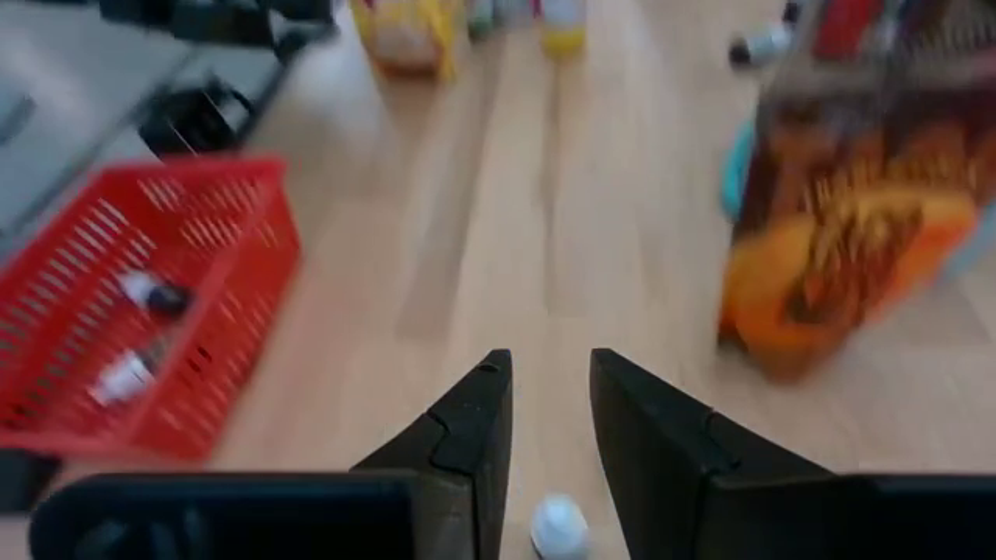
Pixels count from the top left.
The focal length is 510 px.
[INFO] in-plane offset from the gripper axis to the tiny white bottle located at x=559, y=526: 0.3in right and 2.5in down
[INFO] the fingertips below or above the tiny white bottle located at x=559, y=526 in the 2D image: above
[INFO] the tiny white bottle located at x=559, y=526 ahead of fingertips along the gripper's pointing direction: 0.7in
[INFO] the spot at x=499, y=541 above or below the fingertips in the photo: below
